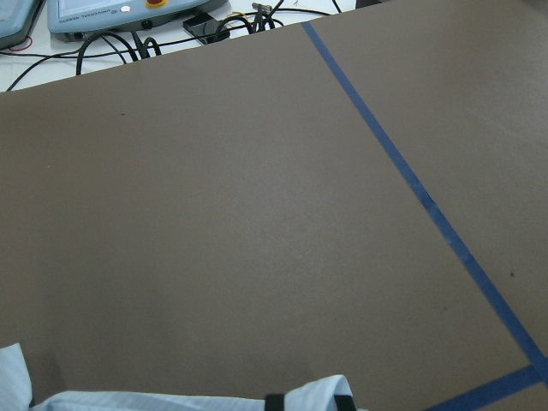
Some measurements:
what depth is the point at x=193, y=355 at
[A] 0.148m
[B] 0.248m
[B]
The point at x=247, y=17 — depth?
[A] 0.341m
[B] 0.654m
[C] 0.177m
[B]
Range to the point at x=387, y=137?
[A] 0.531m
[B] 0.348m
[B]
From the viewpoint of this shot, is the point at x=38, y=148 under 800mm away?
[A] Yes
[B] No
[A]
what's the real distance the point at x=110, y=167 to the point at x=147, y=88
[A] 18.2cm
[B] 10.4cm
[B]
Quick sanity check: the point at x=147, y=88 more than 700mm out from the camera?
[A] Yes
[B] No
[B]
